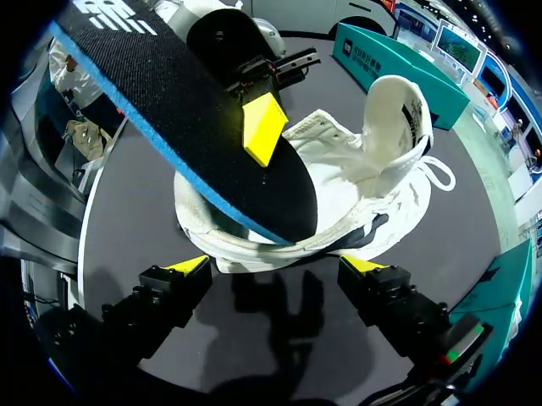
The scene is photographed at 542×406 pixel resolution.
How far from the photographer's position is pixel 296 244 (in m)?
0.107

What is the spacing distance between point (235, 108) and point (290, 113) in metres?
0.228

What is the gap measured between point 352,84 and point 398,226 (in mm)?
387

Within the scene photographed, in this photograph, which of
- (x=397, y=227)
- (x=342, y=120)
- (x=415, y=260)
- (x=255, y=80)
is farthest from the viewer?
(x=342, y=120)

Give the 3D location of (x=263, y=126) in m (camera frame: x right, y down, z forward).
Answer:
(-0.006, -0.037, 0.094)

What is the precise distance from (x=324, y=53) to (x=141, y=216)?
2.295 ft

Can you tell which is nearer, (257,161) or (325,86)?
(257,161)

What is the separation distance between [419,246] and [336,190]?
0.527 ft

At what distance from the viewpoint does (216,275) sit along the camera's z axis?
178 millimetres

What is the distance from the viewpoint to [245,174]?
82mm

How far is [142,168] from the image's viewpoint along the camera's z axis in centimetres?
24.6

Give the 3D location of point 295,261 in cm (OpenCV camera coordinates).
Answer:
(2.3, 7.3, 18.5)

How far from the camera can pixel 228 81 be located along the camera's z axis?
13.8 centimetres

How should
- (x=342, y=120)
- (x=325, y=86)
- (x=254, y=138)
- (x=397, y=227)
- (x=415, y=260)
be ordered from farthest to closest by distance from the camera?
(x=325, y=86), (x=342, y=120), (x=415, y=260), (x=397, y=227), (x=254, y=138)

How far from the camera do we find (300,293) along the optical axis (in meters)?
0.169

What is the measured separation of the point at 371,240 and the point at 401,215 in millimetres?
44

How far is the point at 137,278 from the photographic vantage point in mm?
167

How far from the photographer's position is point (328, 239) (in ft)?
0.331

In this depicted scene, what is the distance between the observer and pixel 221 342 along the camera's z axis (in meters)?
0.141

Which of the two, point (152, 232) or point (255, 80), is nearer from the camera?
point (255, 80)

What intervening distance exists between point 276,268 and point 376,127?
0.164 meters

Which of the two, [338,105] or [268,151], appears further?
[338,105]

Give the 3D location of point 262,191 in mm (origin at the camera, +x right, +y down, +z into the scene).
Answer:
(-6, -2, 90)
